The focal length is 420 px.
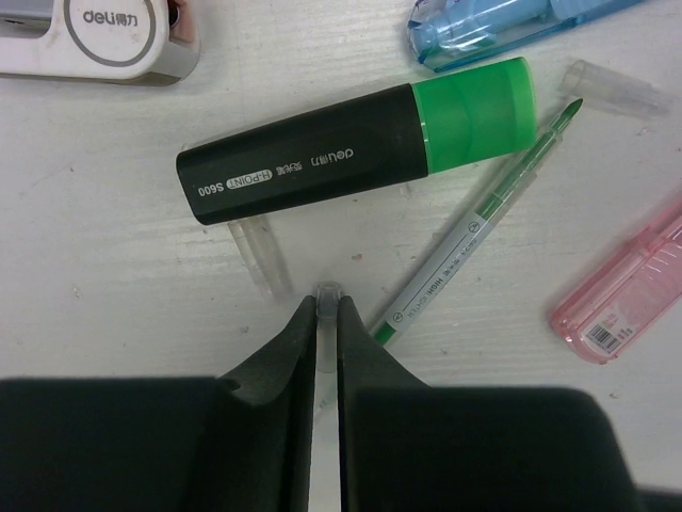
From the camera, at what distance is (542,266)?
14.8 cm

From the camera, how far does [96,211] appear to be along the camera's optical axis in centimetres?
13.8

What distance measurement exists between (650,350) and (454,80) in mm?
132

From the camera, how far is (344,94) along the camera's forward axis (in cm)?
12.7

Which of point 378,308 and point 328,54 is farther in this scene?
point 378,308

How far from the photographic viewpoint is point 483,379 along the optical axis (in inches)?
6.46

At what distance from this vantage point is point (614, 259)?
0.145m

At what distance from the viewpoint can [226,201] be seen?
125 mm

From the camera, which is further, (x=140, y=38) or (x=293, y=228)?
(x=293, y=228)

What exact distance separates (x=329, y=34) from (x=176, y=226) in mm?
78

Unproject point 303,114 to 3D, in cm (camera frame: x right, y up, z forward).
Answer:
(-1.3, 4.1, 11.9)

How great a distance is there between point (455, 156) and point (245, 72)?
0.068m

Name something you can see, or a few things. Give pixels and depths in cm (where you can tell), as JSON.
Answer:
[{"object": "small clear pen cap", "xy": [329, 297]}, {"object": "thin green pen", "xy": [480, 219], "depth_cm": 13.7}]

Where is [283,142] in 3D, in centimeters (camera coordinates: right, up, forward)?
(-1.8, 3.3, 11.8)

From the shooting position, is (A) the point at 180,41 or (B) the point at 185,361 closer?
(A) the point at 180,41

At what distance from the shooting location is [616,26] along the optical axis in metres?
0.123

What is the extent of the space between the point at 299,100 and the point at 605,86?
0.095m

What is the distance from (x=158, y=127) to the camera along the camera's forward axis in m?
0.129
